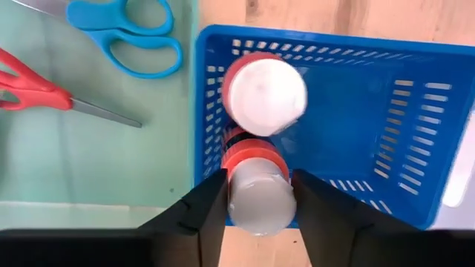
Not the length, the width: how wide is the white cap at (268, 89)? I need it in centimetres. Roughly is fine. Leave out the unit.
3
Say the depth of the paint bottle at (263, 204). I need it in centimetres. Roughly is fine. Leave out the unit.
9
Report the depth value at the white cap at (268, 89). I need it in centimetres. Roughly is fine. Leave out the unit.
8
distance from camera to the blue basket? I need it in centimetres. Roughly is fine. Leave out the unit.
19
